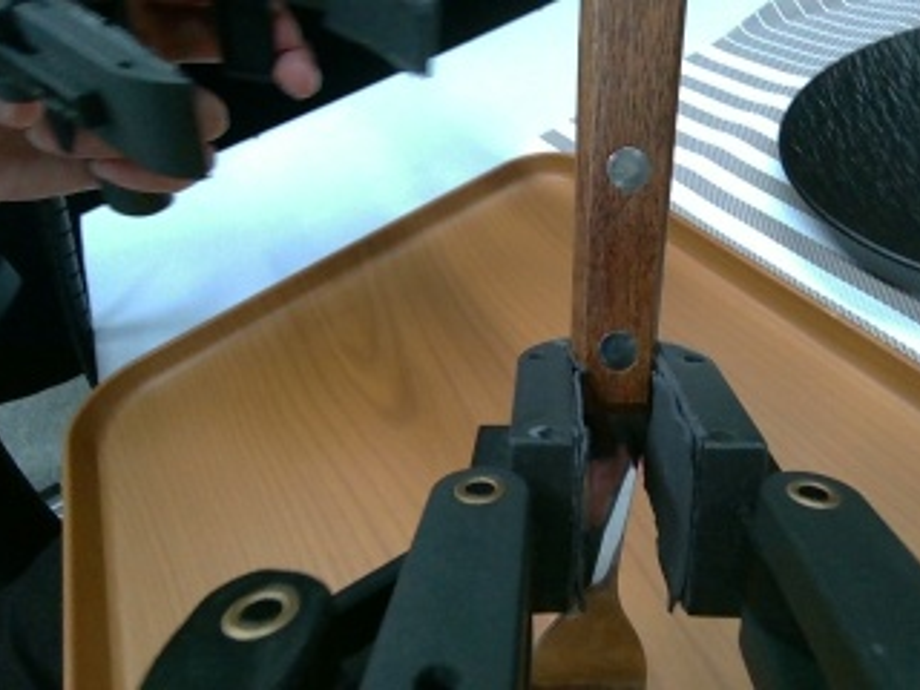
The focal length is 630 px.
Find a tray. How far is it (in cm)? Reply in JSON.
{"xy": [263, 447], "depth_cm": 24.8}
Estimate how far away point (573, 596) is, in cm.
7.7
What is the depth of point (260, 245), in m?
0.36
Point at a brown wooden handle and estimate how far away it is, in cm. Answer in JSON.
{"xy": [631, 30], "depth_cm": 7.4}
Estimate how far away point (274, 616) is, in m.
0.06
